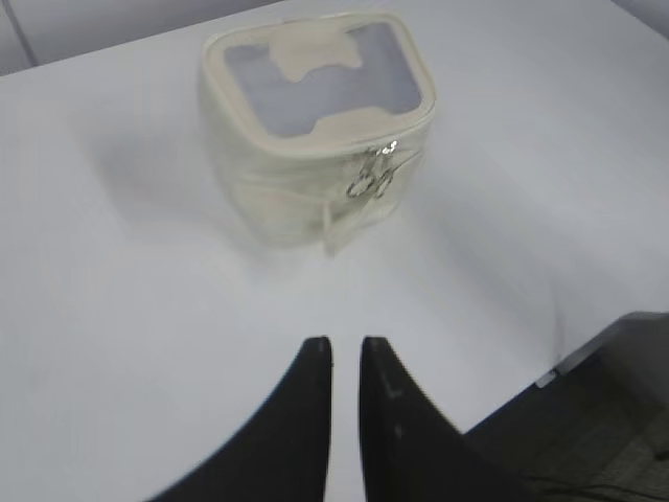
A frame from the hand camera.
Query: Which one is closer up, point column 72, row 16 or point column 64, row 155? Tell me briefly.
Result: Point column 64, row 155 is closest.
Query: Measured from the camera, is point column 581, row 315 farther than point column 51, row 406?
Result: Yes
Query: how much further is point column 600, row 249 than point column 138, row 299 from the cam
Give it in millimetres. Tell me briefly.
Result: That's about 89 millimeters.
Query: I'm checking: point column 187, row 397 further than 900 millimeters from the camera?
Result: No
Query: From point column 138, row 299, how far is point column 187, row 397 in millimetres? Tell me briefly.
Result: approx 99 millimeters
